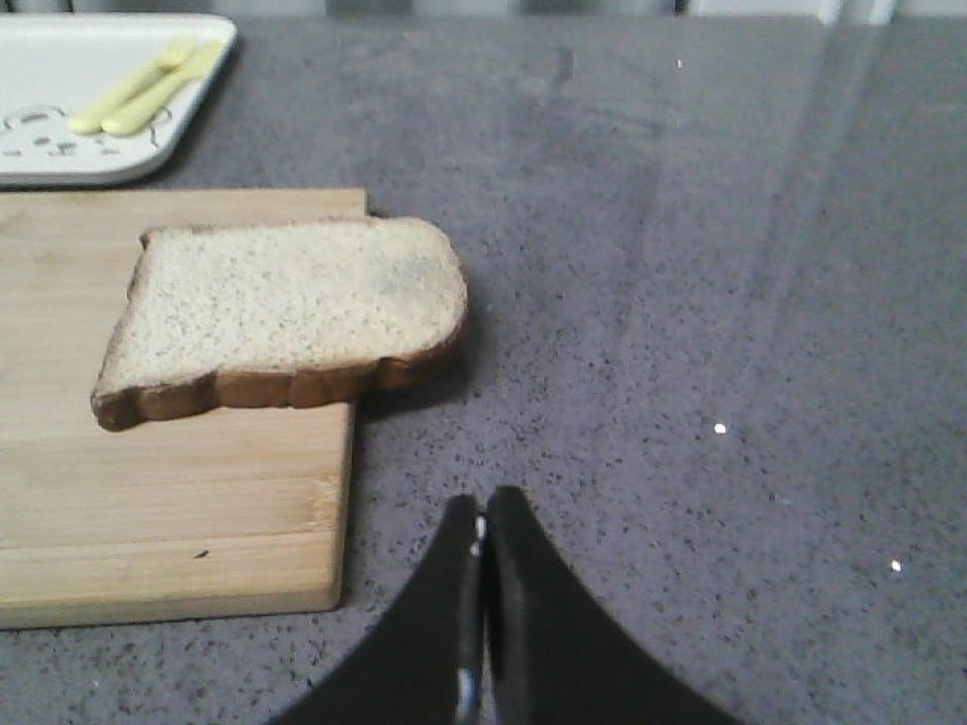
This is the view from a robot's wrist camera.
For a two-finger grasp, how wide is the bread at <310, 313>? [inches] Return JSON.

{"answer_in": 5.4}

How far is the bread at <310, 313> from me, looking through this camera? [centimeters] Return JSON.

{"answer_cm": 29.6}

